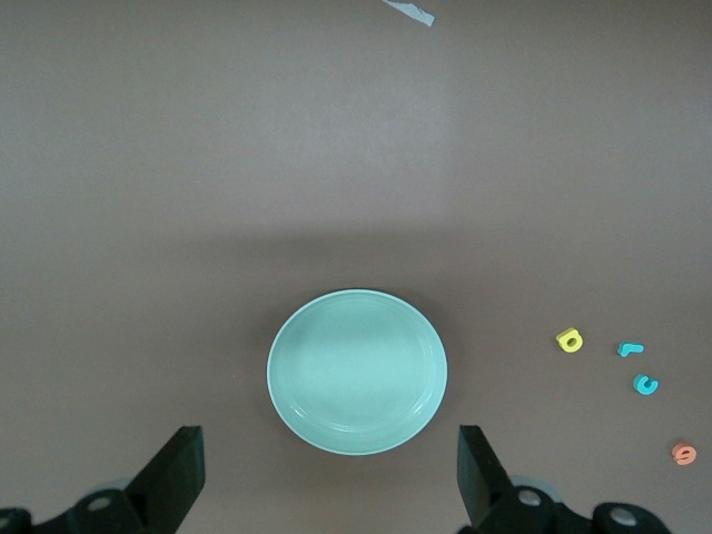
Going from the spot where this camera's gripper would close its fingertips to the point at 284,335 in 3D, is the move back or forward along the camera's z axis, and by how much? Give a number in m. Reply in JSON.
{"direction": "forward", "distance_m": 0.302}

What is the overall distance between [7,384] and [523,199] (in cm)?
61.7

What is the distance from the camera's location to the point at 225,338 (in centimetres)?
48.7

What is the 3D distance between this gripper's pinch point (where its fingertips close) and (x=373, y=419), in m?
0.36

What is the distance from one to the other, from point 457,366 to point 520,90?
1.007 feet

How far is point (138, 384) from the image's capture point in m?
0.50

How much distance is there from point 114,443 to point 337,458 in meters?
0.27

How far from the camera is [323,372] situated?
0.49 metres

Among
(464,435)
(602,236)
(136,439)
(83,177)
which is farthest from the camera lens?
(136,439)

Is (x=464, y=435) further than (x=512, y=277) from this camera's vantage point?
No

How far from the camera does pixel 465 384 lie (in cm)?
50.8

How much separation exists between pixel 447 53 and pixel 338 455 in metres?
0.47

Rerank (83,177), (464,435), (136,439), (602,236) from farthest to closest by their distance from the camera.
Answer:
(136,439) > (602,236) > (83,177) > (464,435)

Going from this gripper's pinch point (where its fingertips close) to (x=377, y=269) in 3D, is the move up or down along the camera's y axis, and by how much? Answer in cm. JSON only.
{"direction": "up", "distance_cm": 6.4}

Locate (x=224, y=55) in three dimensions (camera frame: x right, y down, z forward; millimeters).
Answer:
(-134, -214, 424)

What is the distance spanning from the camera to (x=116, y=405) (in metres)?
0.50

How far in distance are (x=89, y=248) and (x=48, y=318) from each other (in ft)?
0.32

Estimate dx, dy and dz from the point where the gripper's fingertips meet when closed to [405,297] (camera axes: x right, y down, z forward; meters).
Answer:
(0.062, -0.033, 0.319)

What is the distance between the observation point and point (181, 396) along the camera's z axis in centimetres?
50.1

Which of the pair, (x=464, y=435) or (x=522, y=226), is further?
(x=522, y=226)

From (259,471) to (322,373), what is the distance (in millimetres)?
154

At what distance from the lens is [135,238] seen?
0.46 m

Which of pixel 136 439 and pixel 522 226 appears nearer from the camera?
pixel 522 226

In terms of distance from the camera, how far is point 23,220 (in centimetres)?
45.2

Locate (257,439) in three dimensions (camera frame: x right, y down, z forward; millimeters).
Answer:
(-122, 202, 516)

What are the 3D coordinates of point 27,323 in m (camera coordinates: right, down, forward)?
(-0.371, 0.058, 0.477)

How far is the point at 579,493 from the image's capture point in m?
0.55
